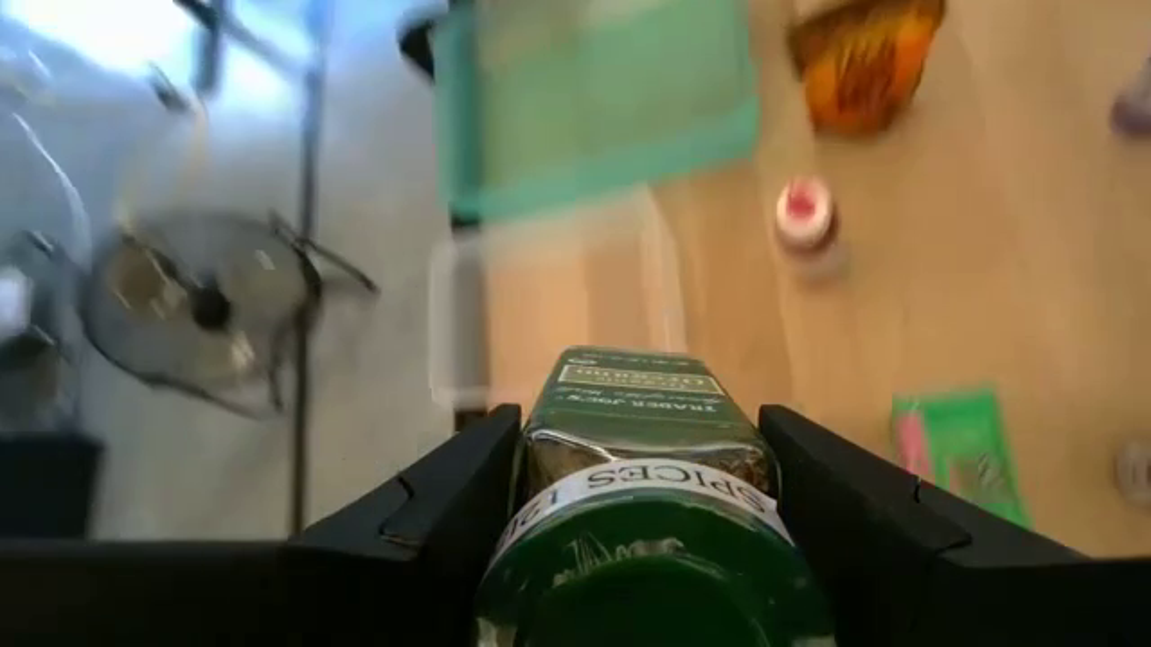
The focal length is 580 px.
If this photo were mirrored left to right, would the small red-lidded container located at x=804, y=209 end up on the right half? no
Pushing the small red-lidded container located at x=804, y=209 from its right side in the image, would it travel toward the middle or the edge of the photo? the middle
